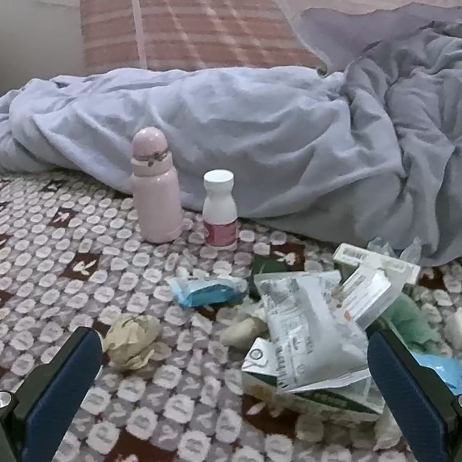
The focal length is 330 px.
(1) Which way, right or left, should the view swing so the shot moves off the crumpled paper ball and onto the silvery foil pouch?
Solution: right
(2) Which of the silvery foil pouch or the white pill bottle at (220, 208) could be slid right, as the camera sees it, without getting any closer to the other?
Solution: the silvery foil pouch
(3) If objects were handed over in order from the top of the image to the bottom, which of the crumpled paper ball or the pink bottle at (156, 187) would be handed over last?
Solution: the crumpled paper ball
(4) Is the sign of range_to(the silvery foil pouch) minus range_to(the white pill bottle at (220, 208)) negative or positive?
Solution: negative
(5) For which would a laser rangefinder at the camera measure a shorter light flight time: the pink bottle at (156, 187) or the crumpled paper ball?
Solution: the crumpled paper ball
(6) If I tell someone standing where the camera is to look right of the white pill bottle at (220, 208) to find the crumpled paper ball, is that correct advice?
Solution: no
